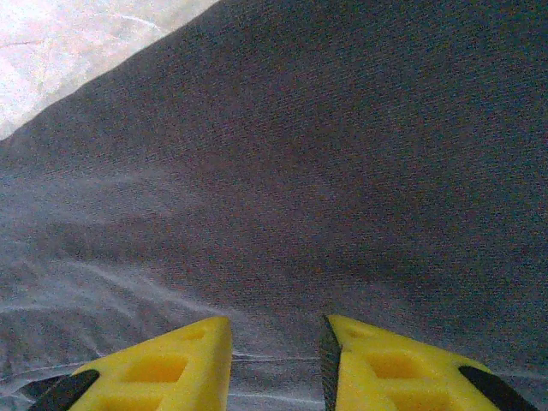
[request] Estimate the distance from the camera to pixel (333, 348). Report lengths in cm. Leave out the unit.
[reply] 7.5
[request] Is pixel (360, 151) nearer the camera than pixel (367, 288), or is it the reverse?
[reply] pixel (360, 151)
[request] What is the depth value of pixel (400, 193) (cm)? Leave out the unit.
[reply] 10.4
[request] How much distance separates the camera from pixel (297, 271) (cm)? Leave out the unit.
[reply] 13.0
